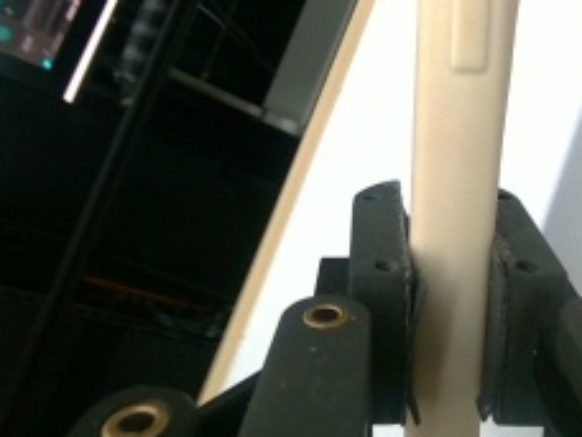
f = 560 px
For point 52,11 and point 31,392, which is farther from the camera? point 52,11
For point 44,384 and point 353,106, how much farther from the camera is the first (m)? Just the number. 0.90
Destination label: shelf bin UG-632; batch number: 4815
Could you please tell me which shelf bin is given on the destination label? The destination label gives shelf bin UG-632.
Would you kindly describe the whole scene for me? A black gripper has its two jaws on either side of a smooth, cream-coloured object. Behind it is a bright white surface with a tan edge, and the area to the left is mostly dark, with part of a lit screen in the top corner.
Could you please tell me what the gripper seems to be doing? The gripper seems to be holding a long, cream-coloured object between its jaws.
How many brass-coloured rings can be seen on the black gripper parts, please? There are two brass-coloured rings in view.
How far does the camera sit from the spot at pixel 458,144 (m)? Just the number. 0.08
